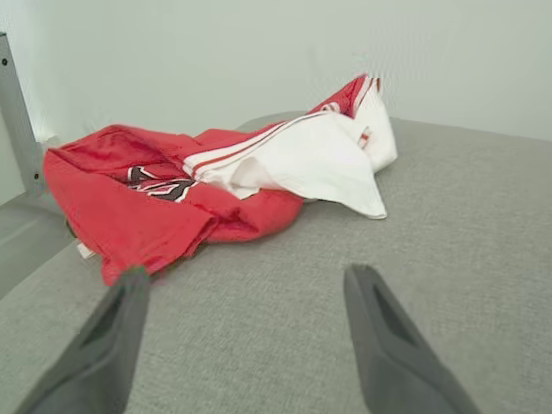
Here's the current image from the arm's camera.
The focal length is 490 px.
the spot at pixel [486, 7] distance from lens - 63.0 centimeters
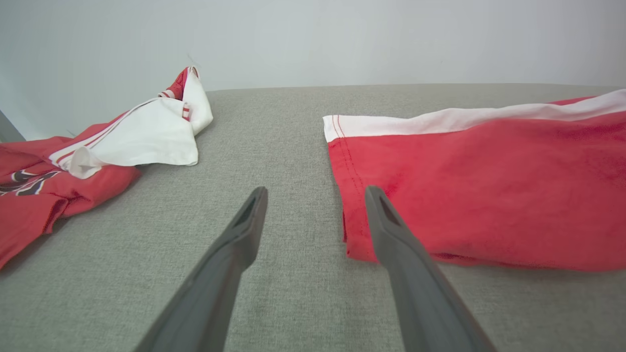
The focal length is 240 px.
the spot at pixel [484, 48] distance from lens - 53.3 centimeters
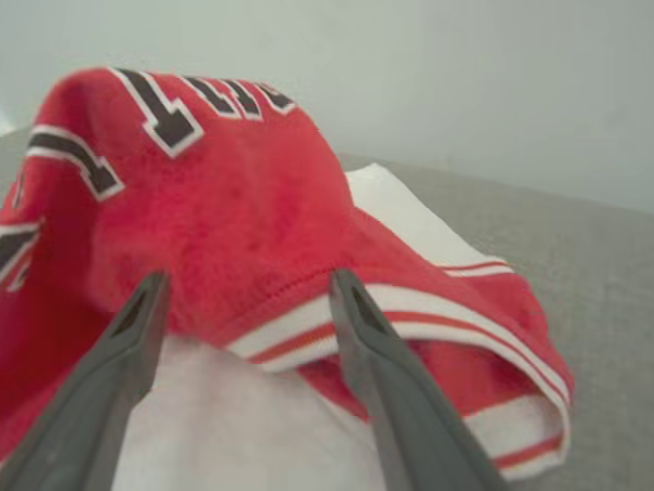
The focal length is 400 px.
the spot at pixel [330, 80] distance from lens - 45.9 centimeters
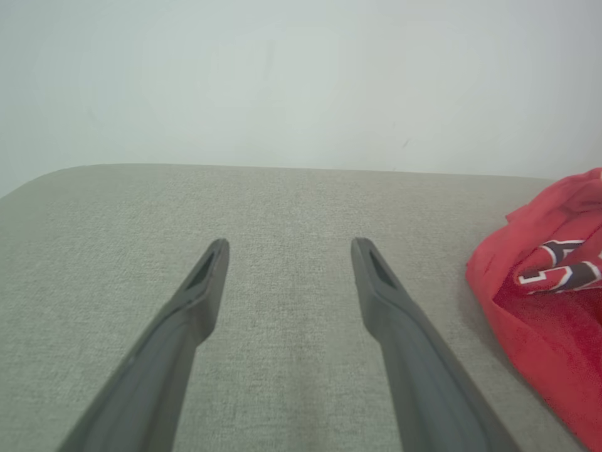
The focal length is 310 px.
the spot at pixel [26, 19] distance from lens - 44.5 centimeters
